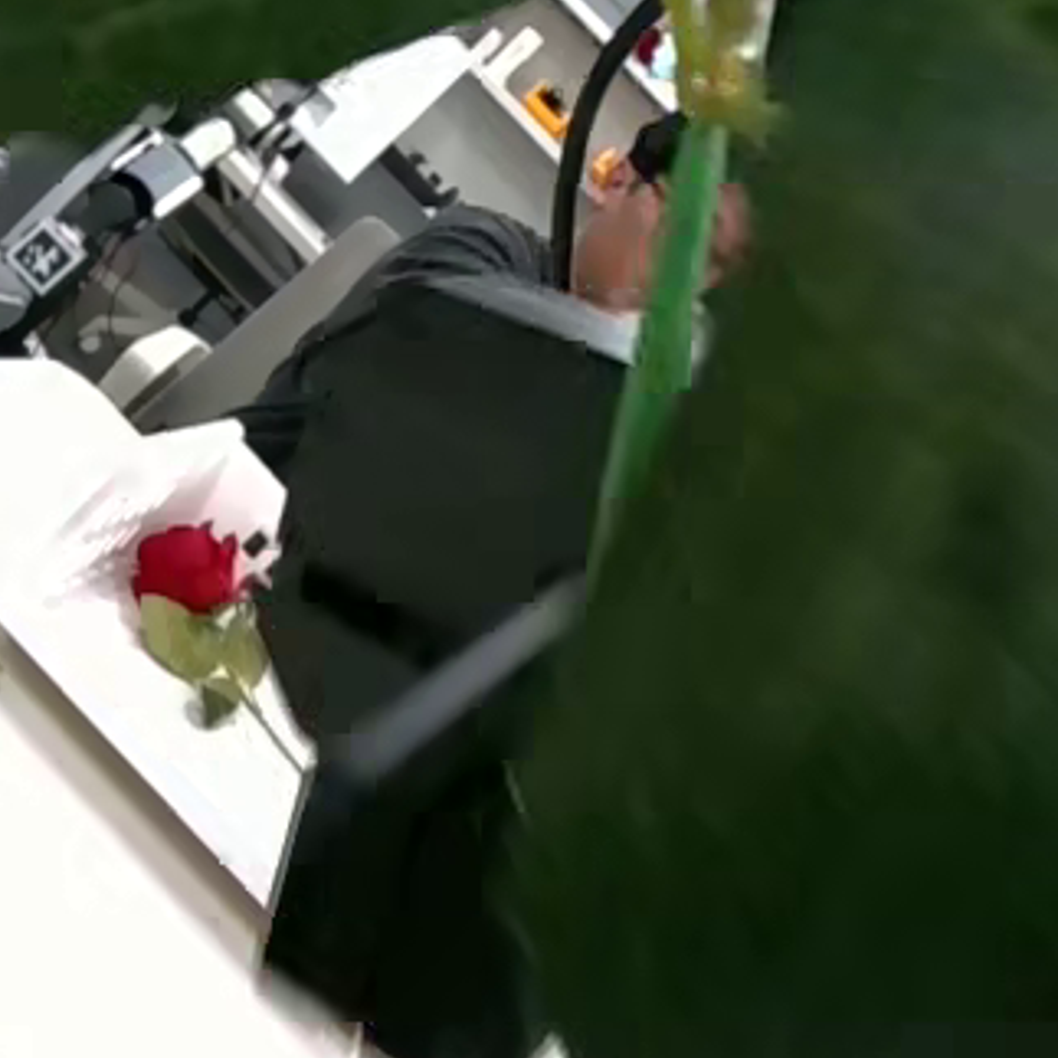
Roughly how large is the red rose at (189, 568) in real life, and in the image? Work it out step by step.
Actual size ≈ 6.5 cm
Edges: (135, 568), (234, 568)
Size in the image = 234 - 135 = 99 px
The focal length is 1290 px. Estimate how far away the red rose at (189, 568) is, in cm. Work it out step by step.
Depth = focal length · actual size / size in the image = 1290 · 6.5 / 99 = 84.7 cm
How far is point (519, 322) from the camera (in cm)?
14.8
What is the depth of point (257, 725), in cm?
86.8
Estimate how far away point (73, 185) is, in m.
2.159
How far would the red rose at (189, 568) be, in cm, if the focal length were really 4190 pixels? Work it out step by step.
Depth = focal length · actual size / size in the image = 4190 · 6.5 / 99 = 275.1 cm
